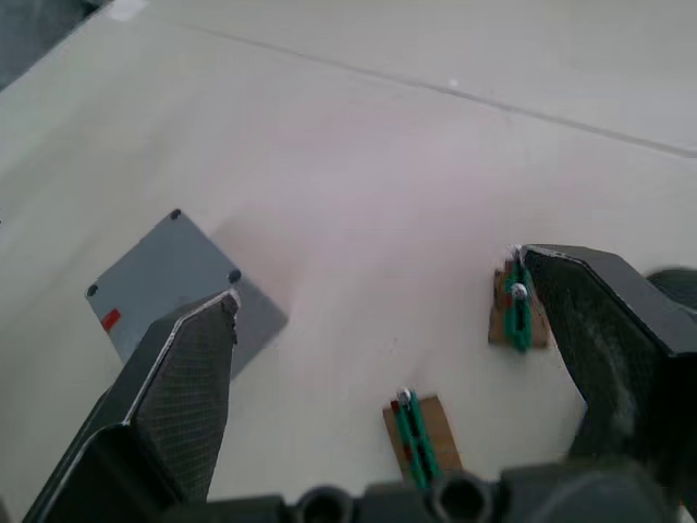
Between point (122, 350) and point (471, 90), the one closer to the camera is point (122, 350).
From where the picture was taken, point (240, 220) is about 11.5in away.
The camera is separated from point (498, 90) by 11.8in.
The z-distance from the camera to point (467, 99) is 11.9in.
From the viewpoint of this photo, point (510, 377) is 7.9in away.
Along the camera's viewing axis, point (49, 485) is 2.1in out.
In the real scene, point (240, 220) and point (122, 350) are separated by 4.8in, point to point.
